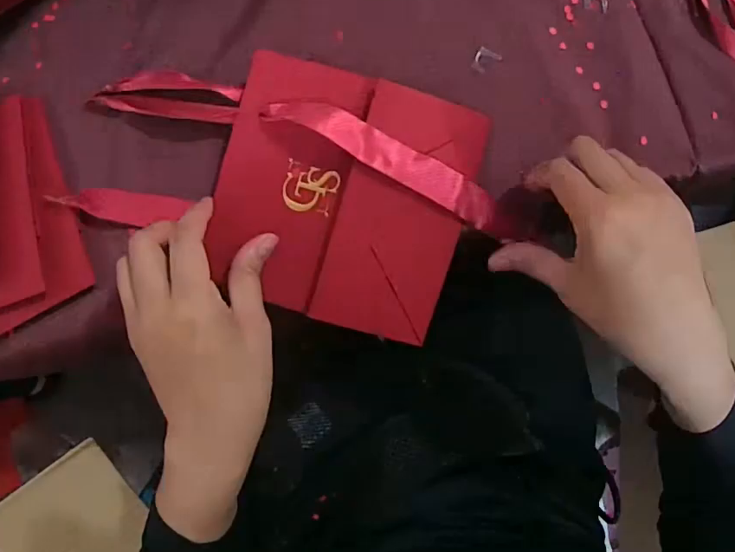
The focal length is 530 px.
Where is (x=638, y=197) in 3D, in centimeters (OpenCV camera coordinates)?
(13.0, -3.7, 23.0)

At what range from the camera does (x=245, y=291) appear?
0.281 metres

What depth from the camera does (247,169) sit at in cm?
29.1

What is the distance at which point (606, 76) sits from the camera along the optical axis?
0.301 metres

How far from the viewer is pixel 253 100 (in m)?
0.280

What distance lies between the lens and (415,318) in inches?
12.04

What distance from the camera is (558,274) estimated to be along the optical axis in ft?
0.864

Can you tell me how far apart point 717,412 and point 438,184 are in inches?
8.18

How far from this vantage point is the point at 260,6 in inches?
11.75

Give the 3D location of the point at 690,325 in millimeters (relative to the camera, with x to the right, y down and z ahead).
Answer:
(161, 25, 228)

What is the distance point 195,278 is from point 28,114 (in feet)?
0.595

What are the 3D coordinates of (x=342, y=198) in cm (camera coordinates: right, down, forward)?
(-1.4, -4.4, 29.6)

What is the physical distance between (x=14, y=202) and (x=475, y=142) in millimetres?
287

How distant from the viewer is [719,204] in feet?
1.596

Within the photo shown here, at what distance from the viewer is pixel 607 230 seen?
0.224 m
